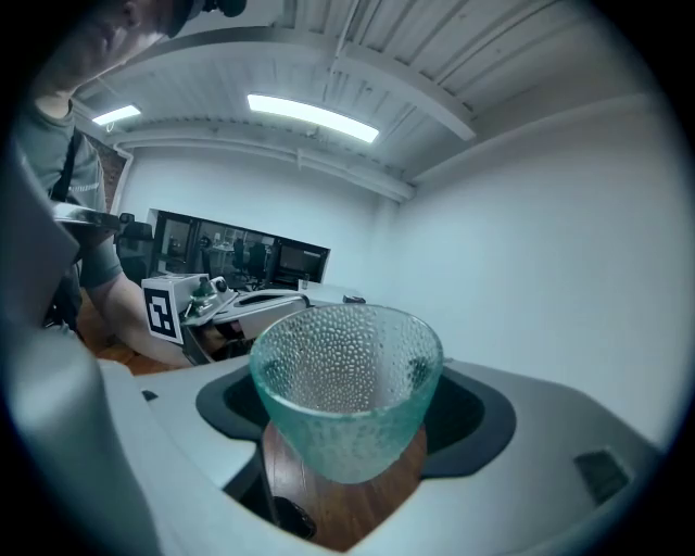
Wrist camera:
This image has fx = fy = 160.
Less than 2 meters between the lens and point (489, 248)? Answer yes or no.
Yes.

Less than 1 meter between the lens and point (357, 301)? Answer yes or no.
No.

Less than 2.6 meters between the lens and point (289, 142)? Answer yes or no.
Yes.

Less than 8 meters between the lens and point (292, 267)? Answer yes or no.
Yes.

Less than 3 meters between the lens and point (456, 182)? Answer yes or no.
Yes.

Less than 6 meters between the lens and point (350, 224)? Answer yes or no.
Yes.

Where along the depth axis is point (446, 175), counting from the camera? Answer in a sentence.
Point (446, 175) sits 1.50 meters from the camera.

